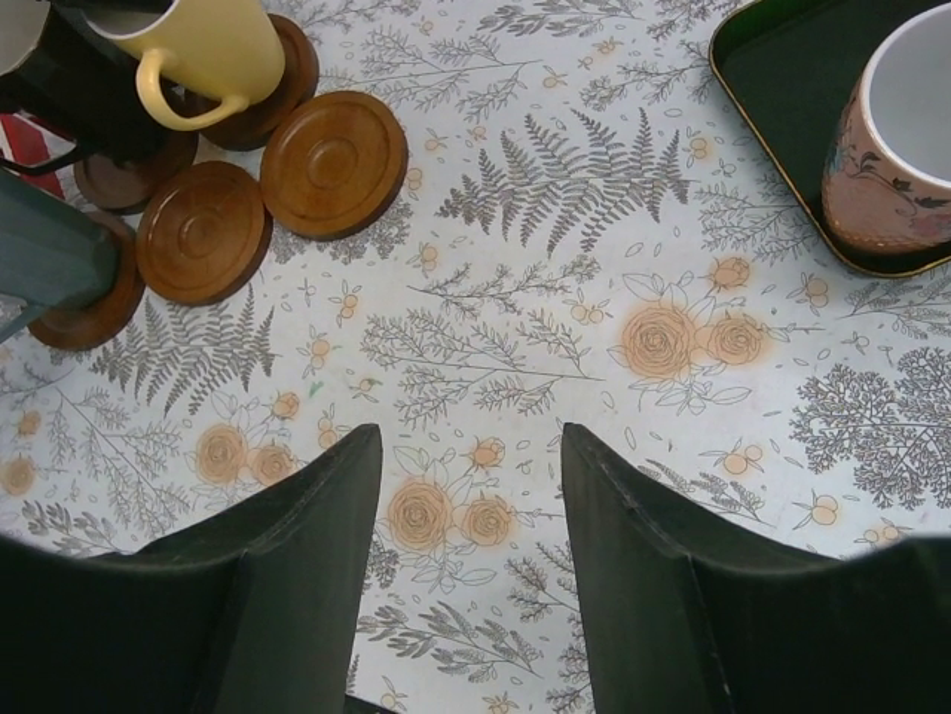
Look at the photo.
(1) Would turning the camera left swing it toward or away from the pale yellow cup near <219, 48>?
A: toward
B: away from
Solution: A
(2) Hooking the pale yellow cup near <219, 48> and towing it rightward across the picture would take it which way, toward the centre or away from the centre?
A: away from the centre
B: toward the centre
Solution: B
